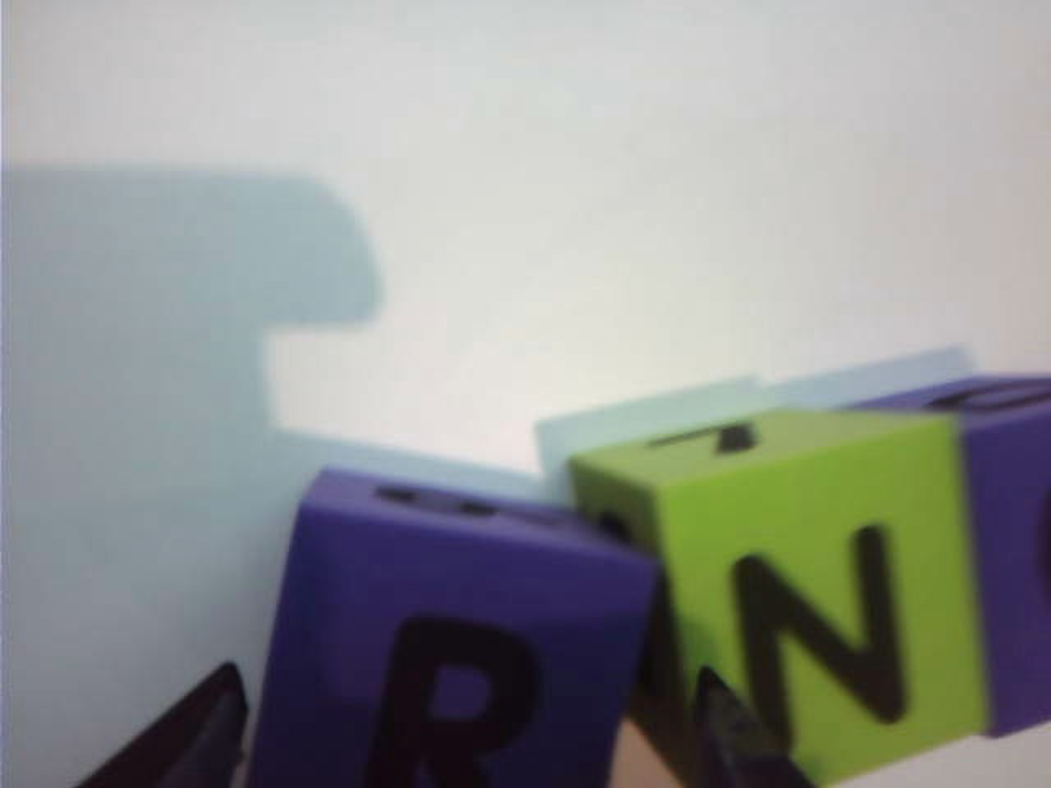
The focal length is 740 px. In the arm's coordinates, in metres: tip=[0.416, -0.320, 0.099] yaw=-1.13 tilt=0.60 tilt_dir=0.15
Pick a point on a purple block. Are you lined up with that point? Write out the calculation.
Purple block: at (457, 641)
Going straight down, the gripper lands at: (464, 686)
Offset right in the picture ~ -0.001 m
Offset up in the picture ~ 0.006 m
Picture right, in the arm's axes = (cos(yaw), sin(yaw)) = (cos(-1.13), sin(-1.13)) = (0.427, -0.904)
Picture up, in the arm's axes = (-sin(yaw), cos(yaw)) = (0.904, 0.427)
Move = offset right * picture right + offset up * picture up = -0.001 * (0.427, -0.904) + 0.006 * (0.904, 0.427) = (0.005, 0.003) m
Target = tip + move = (0.416, -0.320) + (0.005, 0.003) = (0.421, -0.317) m
Length of the move = sqrt(0.005**2 + 0.003**2) = 0.006 m
Lined up (within 0.02 m)? 0.006 < 0.02, so yes
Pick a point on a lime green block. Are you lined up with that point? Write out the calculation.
Lime green block: at (805, 499)
Going straight down, the gripper lands at: (464, 686)
Offset right in the picture ~ 0.048 m
Offset up in the picture ~ 0.025 m
Picture right, in the arm's axes = (cos(yaw), sin(yaw)) = (cos(-1.13), sin(-1.13)) = (0.427, -0.904)
Picture up, in the arm's axes = (-sin(yaw), cos(yaw)) = (0.904, 0.427)
Move = offset right * picture right + offset up * picture up = 0.048 * (0.427, -0.904) + 0.025 * (0.904, 0.427) = (0.043, -0.033) m
Target = tip + move = (0.416, -0.320) + (0.043, -0.033) = (0.459, -0.353) m
Length of the move = sqrt(0.043**2 + (-0.033)**2) = 0.054 m
Lined up (within 0.02 m)? 0.054 >= 0.02, so no
